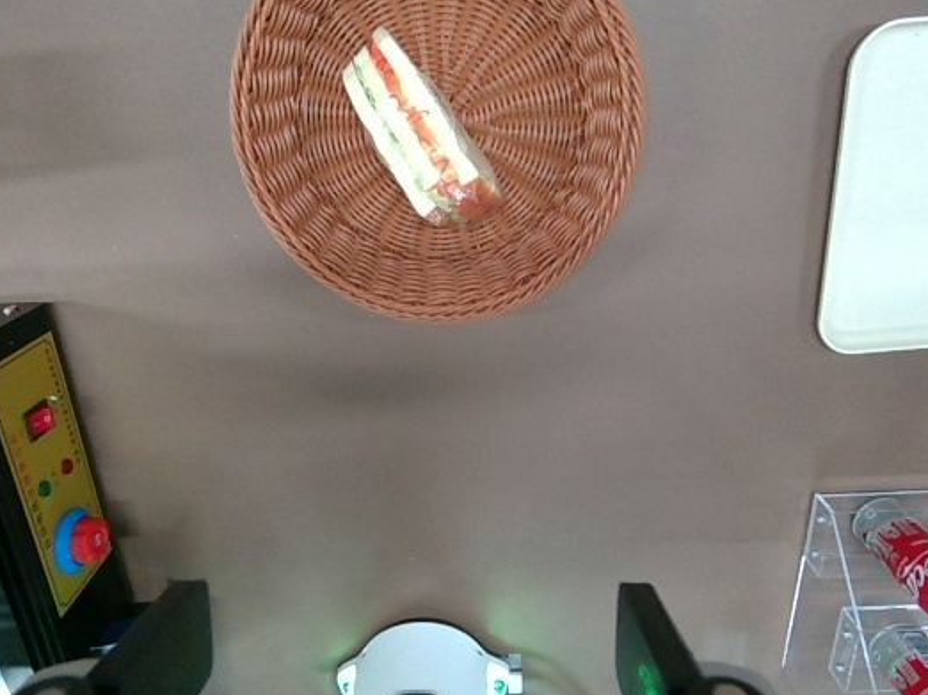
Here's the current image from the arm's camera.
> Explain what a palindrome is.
A palindrome is a word or phrase that reads the same forwards and backwards.
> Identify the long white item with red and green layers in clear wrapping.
A wrapped sandwich
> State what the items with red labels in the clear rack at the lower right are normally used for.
Holding drinks
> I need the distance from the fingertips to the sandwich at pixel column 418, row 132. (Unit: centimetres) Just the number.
35.3
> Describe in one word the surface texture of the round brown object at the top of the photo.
Woven
